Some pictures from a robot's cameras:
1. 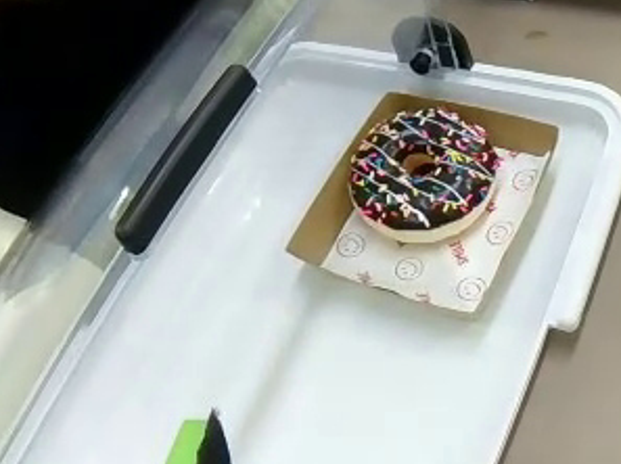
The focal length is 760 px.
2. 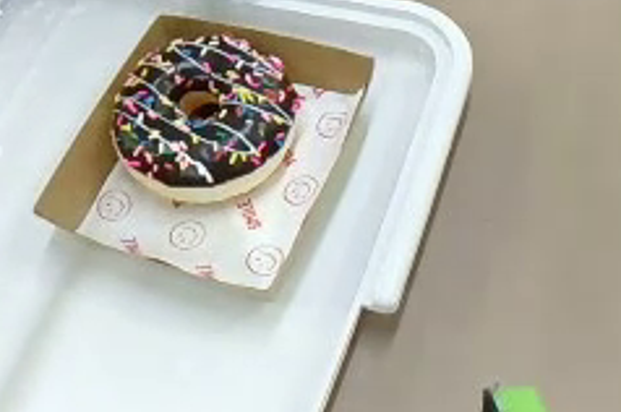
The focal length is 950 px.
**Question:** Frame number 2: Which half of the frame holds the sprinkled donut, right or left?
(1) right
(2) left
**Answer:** (2)

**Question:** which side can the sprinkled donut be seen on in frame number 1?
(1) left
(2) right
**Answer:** (2)

